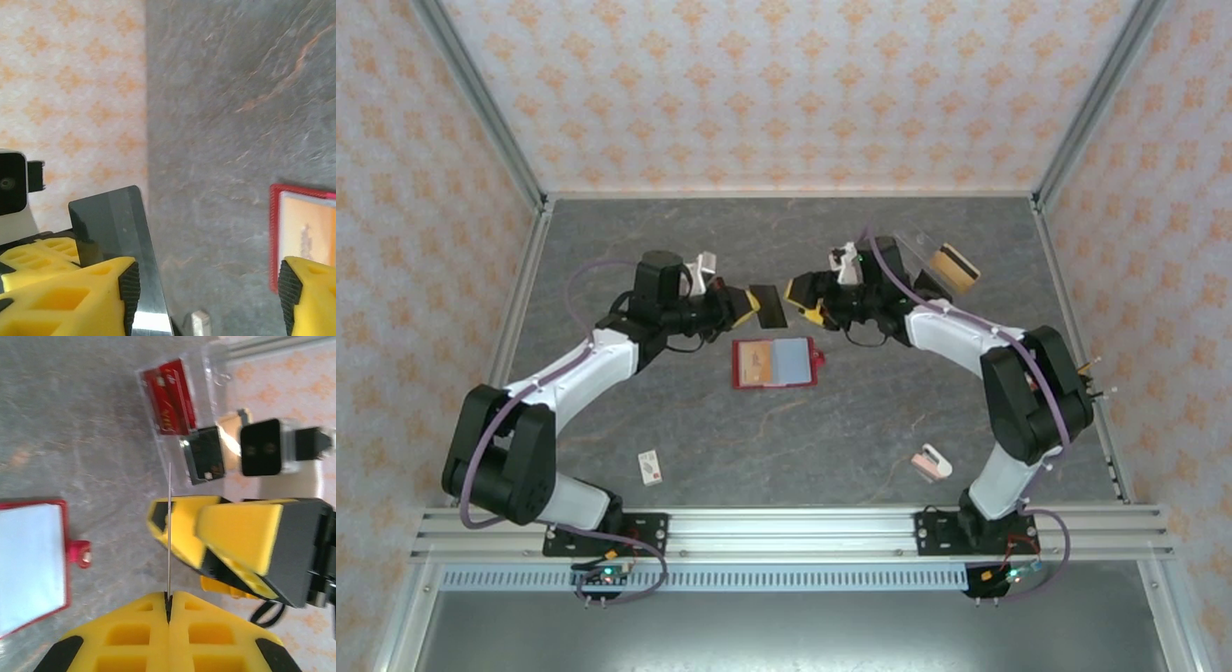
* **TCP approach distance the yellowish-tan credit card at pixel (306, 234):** 10.4 cm.
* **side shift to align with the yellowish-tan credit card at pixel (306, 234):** 7.9 cm right.
